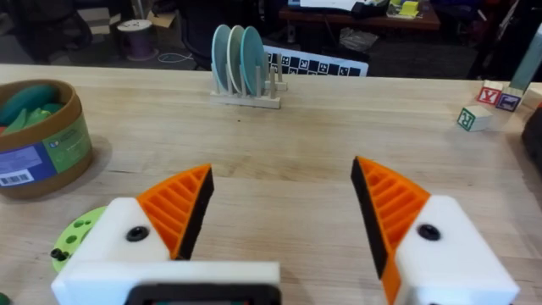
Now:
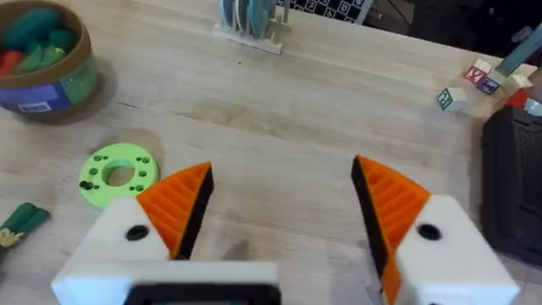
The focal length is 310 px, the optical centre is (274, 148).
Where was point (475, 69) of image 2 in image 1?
[487, 90]
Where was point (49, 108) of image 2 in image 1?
[31, 178]
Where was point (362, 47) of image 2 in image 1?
[362, 91]
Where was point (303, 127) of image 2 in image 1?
[316, 167]
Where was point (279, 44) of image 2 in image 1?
[276, 98]
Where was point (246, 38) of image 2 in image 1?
[243, 98]
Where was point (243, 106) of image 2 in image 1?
[246, 156]
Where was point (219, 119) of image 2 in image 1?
[221, 172]
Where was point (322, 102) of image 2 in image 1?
[332, 142]
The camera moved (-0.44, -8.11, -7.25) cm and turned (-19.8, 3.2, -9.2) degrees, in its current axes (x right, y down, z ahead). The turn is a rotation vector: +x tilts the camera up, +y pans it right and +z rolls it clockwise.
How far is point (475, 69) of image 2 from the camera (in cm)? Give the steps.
Match in image 1: (487, 90)
Lens distortion: small
Without the rotation = (487, 90) rotated by (19.8, -3.2, 9.2) degrees = (500, 10)
Parallax in y = 10 − 69 = -59 px
Pixels from centre = 10 − 148 = -138 px
Depth = (focal length × move down − pixels from centre × move ahead) / parallax = (310 × (-8.11) − (-138) × (-7.25)) / (-59) = (-2514.1 − 1000.5) / (-59) = -3514.6 / (-59) = 59.6 cm
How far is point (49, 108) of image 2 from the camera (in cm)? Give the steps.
Match in image 1: (31, 178)
Lens distortion: small
Without the rotation = (31, 178) rotated by (19.8, -3.2, 9.2) degrees = (-5, 23)
Parallax in y = 23 − 108 = -85 px
Pixels from centre = 23 − 148 = -125 px
Depth = (focal length × move down − pixels from centre × move ahead) / parallax = (310 × (-8.11) − (-125) × (-7.25)) / (-85) = (-2514.1 − 906.25) / (-85) = -3420.35 / (-85) = 40.2 cm
